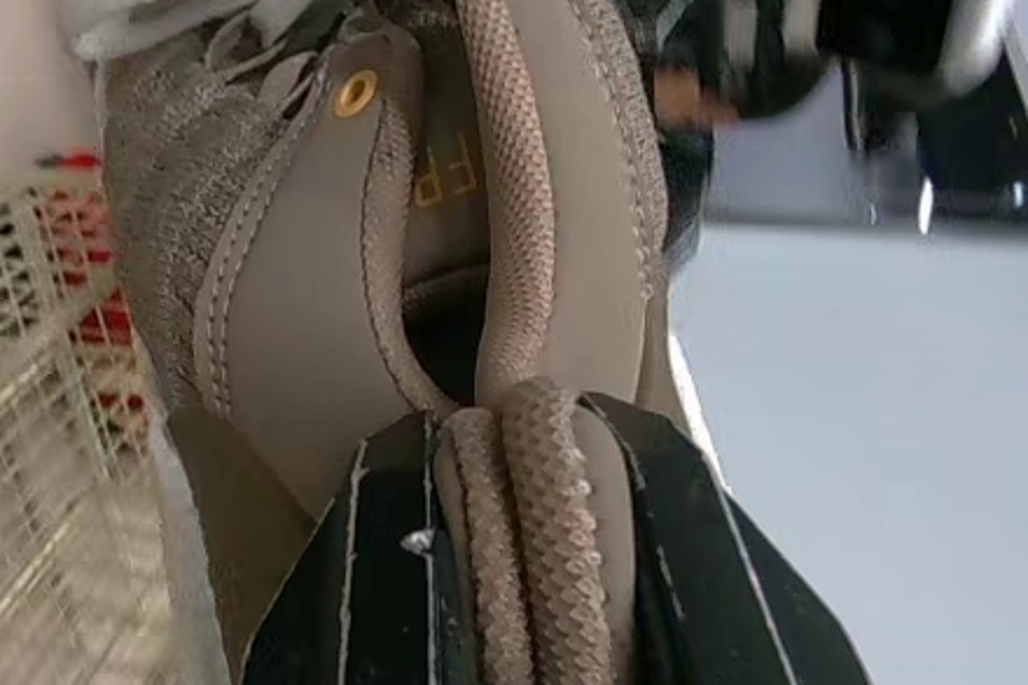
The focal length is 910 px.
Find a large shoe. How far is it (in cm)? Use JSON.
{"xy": [386, 183], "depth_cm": 10.0}
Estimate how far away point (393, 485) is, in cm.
7.1
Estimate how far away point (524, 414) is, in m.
0.074
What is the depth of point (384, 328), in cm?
9.6
